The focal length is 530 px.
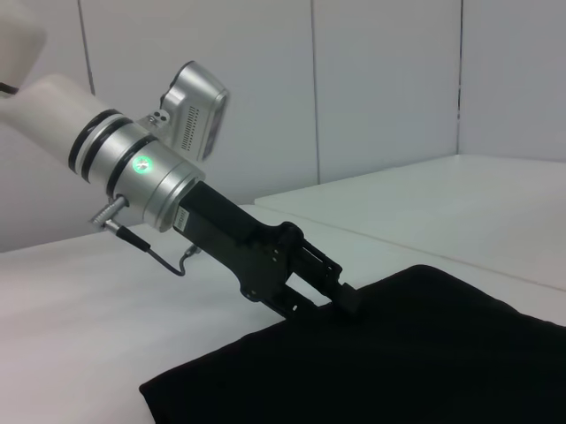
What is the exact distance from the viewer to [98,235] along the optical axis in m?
0.758

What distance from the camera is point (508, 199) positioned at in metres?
0.830

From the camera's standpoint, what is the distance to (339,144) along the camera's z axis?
41.86 inches

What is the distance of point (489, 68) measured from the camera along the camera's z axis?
1.159 meters

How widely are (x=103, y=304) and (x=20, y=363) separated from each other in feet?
0.368

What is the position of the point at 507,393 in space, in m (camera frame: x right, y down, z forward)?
(0.134, 0.111, 0.331)

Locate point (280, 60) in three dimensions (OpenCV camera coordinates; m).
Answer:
(-0.013, -0.272, 0.954)

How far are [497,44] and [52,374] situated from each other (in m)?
1.071

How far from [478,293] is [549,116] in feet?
2.476

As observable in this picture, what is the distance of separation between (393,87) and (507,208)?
433 millimetres

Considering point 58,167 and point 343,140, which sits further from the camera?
point 343,140

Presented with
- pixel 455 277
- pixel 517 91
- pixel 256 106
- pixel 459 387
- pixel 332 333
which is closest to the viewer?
pixel 459 387

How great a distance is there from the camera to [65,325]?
469 mm

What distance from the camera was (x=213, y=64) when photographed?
888 mm

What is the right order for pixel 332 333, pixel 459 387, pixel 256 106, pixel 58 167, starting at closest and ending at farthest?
pixel 459 387, pixel 332 333, pixel 58 167, pixel 256 106

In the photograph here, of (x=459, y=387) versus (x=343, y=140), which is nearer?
(x=459, y=387)

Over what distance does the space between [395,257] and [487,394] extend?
272mm

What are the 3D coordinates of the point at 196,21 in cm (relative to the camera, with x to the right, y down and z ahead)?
(-14.5, -30.5, 85.7)

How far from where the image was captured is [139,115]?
840 millimetres

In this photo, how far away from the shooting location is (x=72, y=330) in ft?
1.503

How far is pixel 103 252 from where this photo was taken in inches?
26.59

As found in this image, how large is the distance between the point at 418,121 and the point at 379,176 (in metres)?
0.185

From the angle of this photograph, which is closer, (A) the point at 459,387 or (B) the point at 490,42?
(A) the point at 459,387
